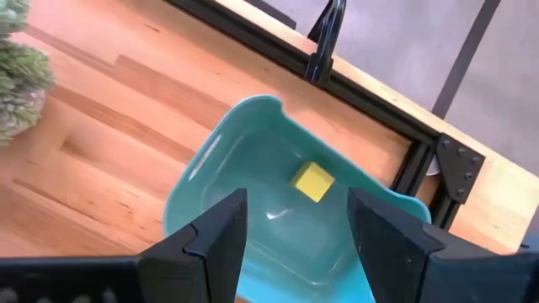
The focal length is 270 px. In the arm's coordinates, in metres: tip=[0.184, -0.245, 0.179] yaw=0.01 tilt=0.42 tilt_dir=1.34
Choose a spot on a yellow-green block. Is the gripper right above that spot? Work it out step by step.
Yellow-green block: pixel (313, 180)
Going straight down, the gripper lands at: (266, 177)
Offset right in the image ≈ 0.043 m
Offset up in the image ≈ -0.002 m
Image right, in the arm's axes = (cos(yaw), sin(yaw)) = (cos(0.01), sin(0.01)) = (1.000, 0.010)
Image up, in the arm's axes = (-sin(yaw), cos(yaw)) = (-0.010, 1.000)
Move = offset right × image right + offset up × image up = 0.043 × (1.000, 0.010) + (-0.002) × (-0.010, 1.000) = (0.043, -0.002) m
New position = tip + move = (0.184, -0.245) + (0.043, -0.002) = (0.227, -0.247) m
Distance to move = √(0.043² + (-0.002)²) = 0.043 m
Lined up (within 0.02 m)? 0.043 ≥ 0.02, so no
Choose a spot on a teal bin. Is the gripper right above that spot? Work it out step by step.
Teal bin: pixel (301, 268)
Going straight down, the gripper lands at: (266, 177)
Offset right in the image ≈ 0.039 m
Offset up in the image ≈ -0.101 m
Image right, in the arm's axes = (cos(yaw), sin(yaw)) = (cos(0.01), sin(0.01)) = (1.000, 0.010)
Image up, in the arm's axes = (-sin(yaw), cos(yaw)) = (-0.010, 1.000)
Move = offset right × image right + offset up × image up = 0.039 × (1.000, 0.010) + (-0.101) × (-0.010, 1.000) = (0.040, -0.101) m
New position = tip + move = (0.184, -0.245) + (0.040, -0.101) = (0.224, -0.346) m
Distance to move = √(0.040² + (-0.101)²) = 0.109 m
Lined up (within 0.02 m)? 0.109 ≥ 0.02, so no
